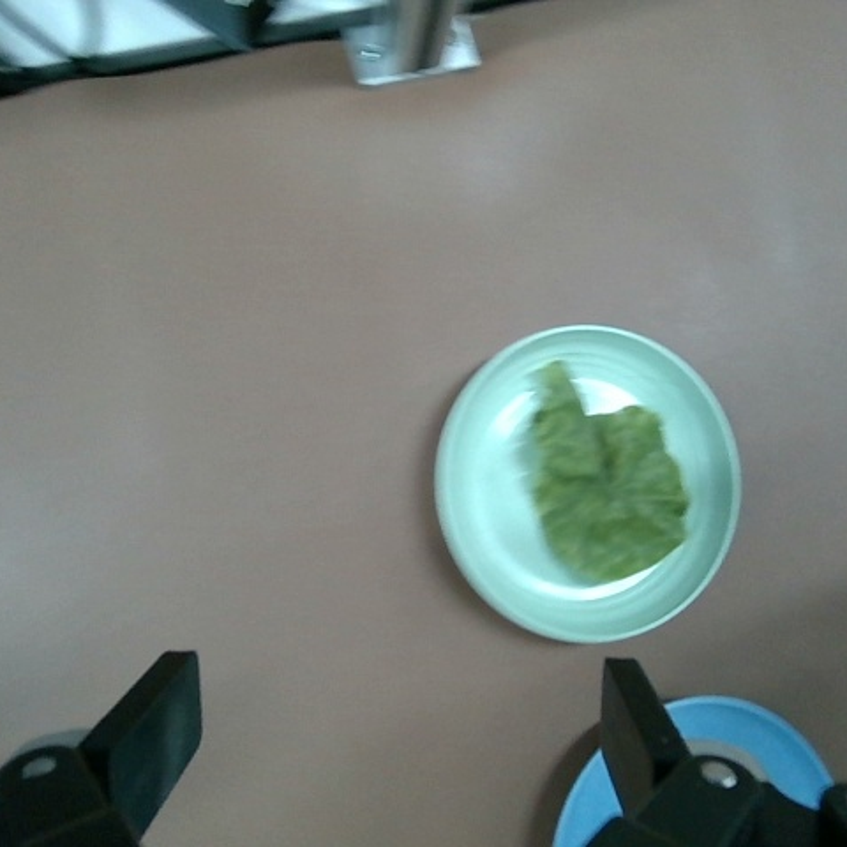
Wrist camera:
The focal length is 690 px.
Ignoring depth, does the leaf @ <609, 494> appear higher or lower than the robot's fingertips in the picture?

higher

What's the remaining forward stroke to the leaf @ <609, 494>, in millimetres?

285 mm

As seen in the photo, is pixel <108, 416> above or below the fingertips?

above

